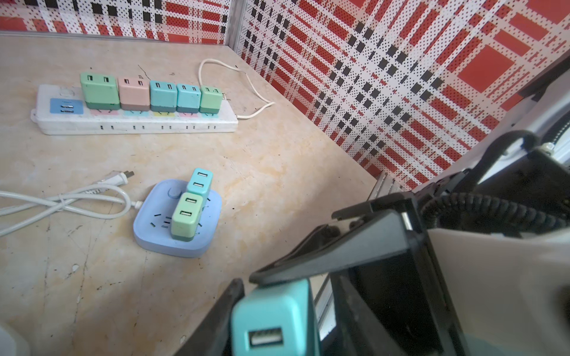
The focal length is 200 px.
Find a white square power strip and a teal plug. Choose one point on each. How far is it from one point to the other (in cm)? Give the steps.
White square power strip: at (62, 115), depth ~ 29.2 cm
Teal plug: at (200, 181), depth ~ 27.0 cm
Gap across the image ~ 22.9 cm
Depth gap = 29.2 - 27.0 = 2.2 cm
Total distance = sqrt(gap across the image**2 + depth gap**2) = sqrt(22.9**2 + 2.2**2) = 23.0 cm
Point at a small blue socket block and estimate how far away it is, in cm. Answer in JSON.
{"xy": [163, 90], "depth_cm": 34.7}
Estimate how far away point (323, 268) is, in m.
0.093
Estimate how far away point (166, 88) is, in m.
0.351
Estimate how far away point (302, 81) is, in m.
0.721
